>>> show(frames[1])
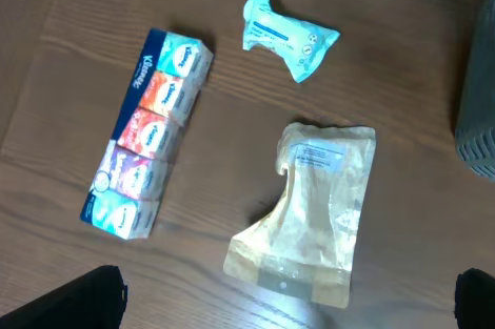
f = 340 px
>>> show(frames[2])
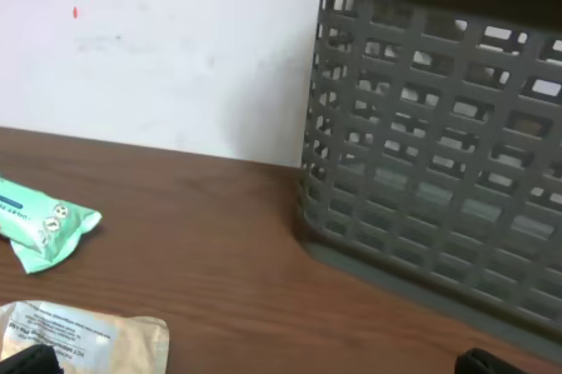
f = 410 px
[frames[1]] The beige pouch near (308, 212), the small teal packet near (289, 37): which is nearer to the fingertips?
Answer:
beige pouch
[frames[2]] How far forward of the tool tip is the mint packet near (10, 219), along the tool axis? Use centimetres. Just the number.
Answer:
24.1
